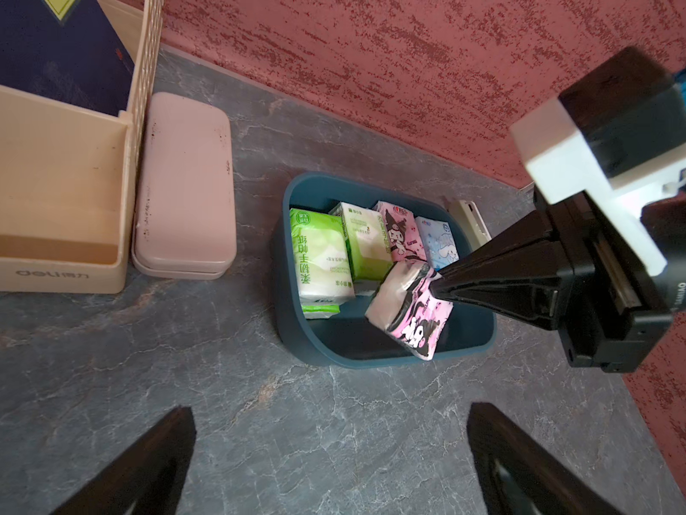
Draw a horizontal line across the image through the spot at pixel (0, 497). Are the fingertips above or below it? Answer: In the image, the fingertips are above the spot at pixel (0, 497).
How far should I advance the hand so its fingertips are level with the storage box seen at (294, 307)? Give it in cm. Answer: The storage box seen at (294, 307) is 9.9 cm ahead.
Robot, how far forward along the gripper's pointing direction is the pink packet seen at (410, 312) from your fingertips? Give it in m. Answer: 0.098 m in the pointing direction.
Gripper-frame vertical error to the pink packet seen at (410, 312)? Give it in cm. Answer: The up/down offset of the pink packet seen at (410, 312) from the tool axis, in the gripper's frame, is 3.4 cm down.
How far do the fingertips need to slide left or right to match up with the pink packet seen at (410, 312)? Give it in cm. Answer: Maybe 5.3 cm to the right.
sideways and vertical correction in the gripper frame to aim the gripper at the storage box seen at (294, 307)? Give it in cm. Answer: The sideways and vertical offset from the gripper's axis to the storage box seen at (294, 307) is 2.6 cm to the left and 3.0 cm down.
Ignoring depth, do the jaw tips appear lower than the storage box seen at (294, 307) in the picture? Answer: Yes.
